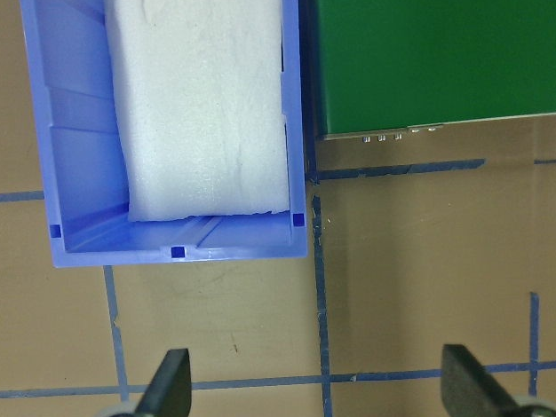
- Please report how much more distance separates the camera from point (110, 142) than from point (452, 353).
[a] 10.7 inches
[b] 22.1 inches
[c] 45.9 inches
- a
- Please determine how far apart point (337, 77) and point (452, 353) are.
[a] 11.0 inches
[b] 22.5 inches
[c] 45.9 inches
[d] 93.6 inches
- a
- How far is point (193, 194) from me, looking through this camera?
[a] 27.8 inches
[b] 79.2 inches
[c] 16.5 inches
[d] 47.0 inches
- c
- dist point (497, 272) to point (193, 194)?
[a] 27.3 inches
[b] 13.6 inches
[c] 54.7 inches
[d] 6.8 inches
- b
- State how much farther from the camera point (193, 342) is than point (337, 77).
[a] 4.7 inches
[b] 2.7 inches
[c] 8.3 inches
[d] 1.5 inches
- a
